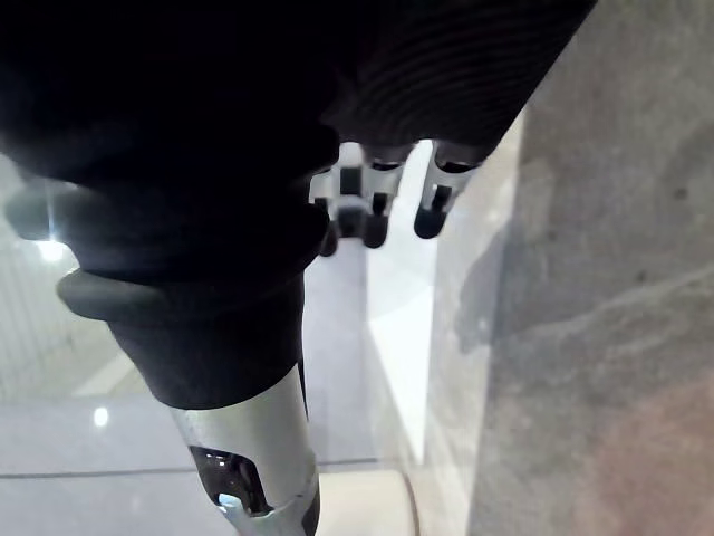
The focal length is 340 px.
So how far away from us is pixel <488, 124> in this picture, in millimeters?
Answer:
74 mm.
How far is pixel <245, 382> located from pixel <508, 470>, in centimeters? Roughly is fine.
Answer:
17 cm or so.
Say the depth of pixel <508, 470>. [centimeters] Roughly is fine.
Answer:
Somewhere near 17 cm.
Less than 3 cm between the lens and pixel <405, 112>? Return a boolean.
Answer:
false
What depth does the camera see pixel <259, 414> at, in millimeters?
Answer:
72 mm.
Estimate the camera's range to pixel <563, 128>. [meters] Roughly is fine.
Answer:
Roughly 0.12 m from the viewpoint.
